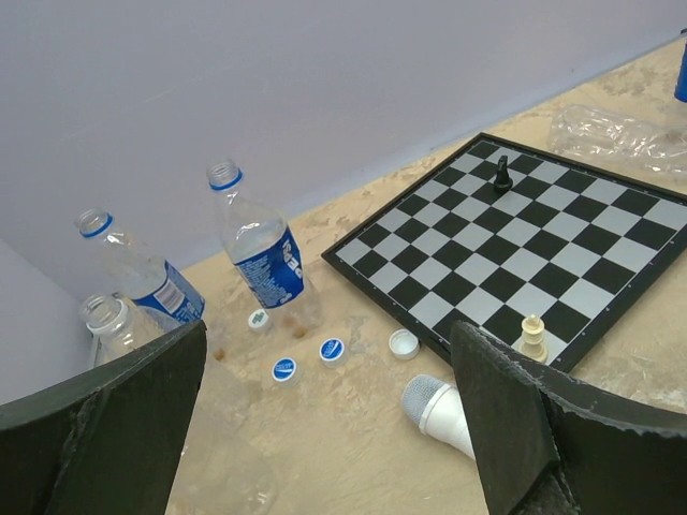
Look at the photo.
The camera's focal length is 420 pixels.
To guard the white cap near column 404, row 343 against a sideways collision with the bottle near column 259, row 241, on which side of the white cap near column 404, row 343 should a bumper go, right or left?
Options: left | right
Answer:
left
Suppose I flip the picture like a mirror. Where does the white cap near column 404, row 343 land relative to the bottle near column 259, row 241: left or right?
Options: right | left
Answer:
left
